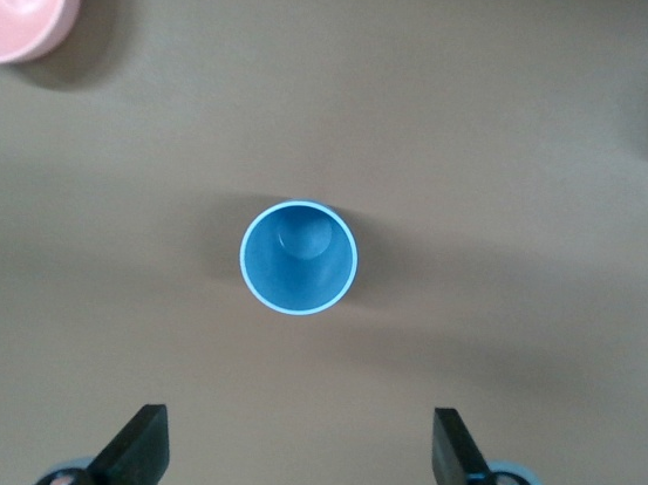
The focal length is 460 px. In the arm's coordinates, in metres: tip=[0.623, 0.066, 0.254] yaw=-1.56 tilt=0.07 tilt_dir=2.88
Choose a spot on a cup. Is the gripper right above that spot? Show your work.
Cup: pixel (299, 251)
Spot straight below the gripper: (321, 291)
Error right in the image ≈ -0.023 m
Error up in the image ≈ 0.015 m
Image right, in the arm's axes = (cos(yaw), sin(yaw)) = (cos(-1.56), sin(-1.56)) = (0.011, -1.000)
Image up, in the arm's axes = (-sin(yaw), cos(yaw)) = (1.000, 0.011)
Move = error right × image right + error up × image up = -0.023 × (0.011, -1.000) + 0.015 × (1.000, 0.011) = (0.015, 0.023) m
Target = tip + move = (0.623, 0.066) + (0.015, 0.023) = (0.638, 0.089) m
Distance to move = √(0.015² + 0.023²) = 0.027 m
Lined up (within 0.02 m)? 0.027 ≥ 0.02, so no
